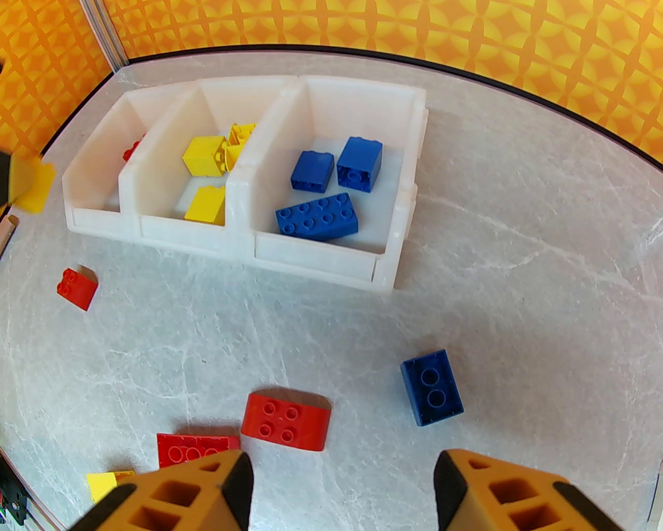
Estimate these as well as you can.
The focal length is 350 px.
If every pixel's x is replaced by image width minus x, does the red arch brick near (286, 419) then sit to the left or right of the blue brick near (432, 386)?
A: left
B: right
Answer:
B
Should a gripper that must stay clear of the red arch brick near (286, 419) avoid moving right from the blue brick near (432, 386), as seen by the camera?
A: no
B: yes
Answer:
A
